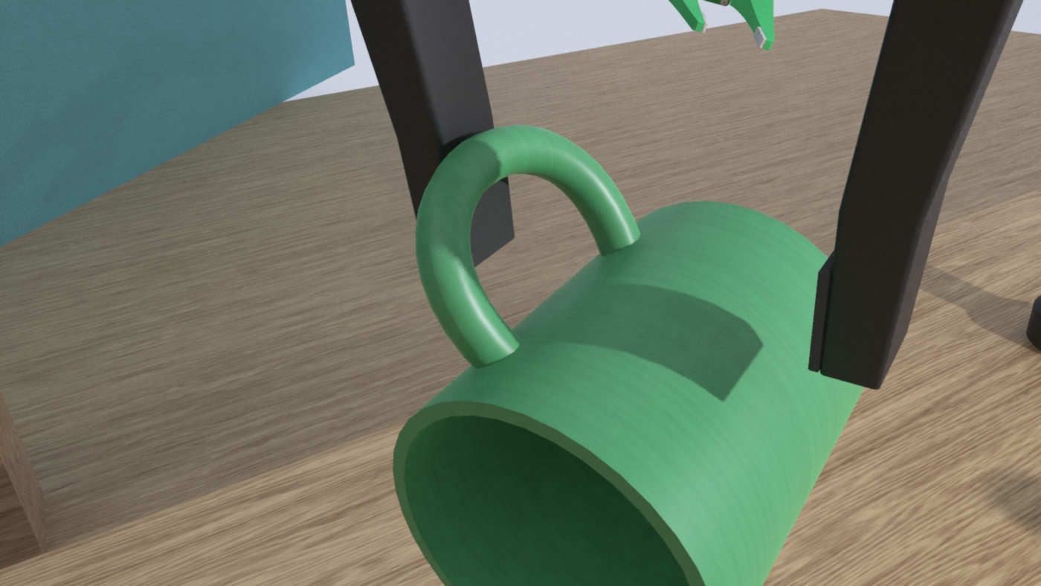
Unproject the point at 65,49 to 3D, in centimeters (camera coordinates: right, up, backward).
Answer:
(-160.4, 85.8, -284.6)

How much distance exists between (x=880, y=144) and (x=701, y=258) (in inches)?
2.34

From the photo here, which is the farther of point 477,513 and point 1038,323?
point 1038,323

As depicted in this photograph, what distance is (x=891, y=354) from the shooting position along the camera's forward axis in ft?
0.416

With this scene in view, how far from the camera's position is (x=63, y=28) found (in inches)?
111.57

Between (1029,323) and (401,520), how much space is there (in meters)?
0.518

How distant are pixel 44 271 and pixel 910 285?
276.0cm

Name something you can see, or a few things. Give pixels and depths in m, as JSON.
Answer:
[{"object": "mug", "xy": [617, 390], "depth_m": 0.133}]

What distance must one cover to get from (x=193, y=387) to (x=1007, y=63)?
4.173m

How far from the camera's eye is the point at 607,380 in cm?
13.4

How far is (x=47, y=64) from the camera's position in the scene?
2.775 meters

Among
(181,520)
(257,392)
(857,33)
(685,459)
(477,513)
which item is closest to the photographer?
(685,459)

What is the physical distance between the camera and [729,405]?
0.456ft

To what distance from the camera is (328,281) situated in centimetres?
226.0

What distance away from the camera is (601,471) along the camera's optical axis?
0.123 metres

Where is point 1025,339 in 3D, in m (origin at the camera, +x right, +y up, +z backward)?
(0.410, -0.038, -0.657)

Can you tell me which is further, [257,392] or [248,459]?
[257,392]

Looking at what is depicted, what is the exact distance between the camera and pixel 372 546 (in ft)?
1.611
